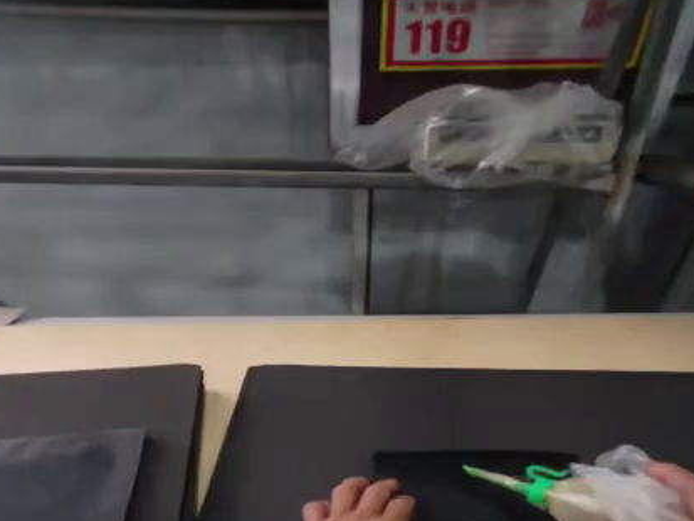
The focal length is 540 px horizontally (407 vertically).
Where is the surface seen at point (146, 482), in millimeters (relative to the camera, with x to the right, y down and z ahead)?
(-156, 226, 371)

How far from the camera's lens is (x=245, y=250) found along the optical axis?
1622mm

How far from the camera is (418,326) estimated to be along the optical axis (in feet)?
2.588

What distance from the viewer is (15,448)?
403mm

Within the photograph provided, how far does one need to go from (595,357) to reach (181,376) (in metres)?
0.511

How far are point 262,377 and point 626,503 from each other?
0.425m

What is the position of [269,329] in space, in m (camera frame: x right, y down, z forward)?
(-0.117, 0.138, 0.790)

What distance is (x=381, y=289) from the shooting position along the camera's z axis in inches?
68.23

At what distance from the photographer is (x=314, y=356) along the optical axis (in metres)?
0.671

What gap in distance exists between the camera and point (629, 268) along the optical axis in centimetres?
176.4

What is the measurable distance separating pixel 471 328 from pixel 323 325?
0.216 metres

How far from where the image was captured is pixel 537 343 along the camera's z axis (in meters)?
0.715

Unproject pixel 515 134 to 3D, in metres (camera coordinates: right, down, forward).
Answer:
(0.225, -0.214, 0.816)

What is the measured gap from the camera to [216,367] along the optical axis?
0.643 meters

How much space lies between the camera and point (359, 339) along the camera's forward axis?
733mm
